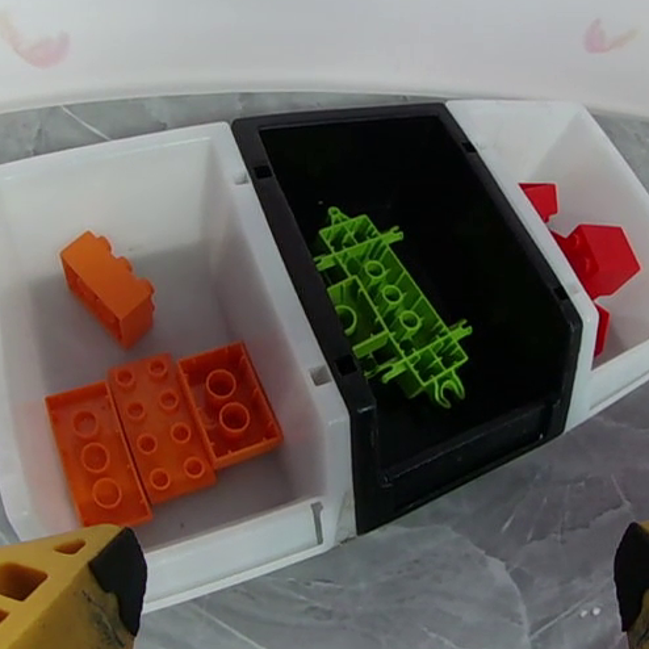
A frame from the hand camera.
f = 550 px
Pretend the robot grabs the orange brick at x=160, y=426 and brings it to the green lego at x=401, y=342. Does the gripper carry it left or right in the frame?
right
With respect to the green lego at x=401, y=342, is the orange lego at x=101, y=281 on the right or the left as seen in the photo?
left
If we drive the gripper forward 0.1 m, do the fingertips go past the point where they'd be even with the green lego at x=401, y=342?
no
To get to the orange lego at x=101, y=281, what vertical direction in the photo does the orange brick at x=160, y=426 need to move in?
up
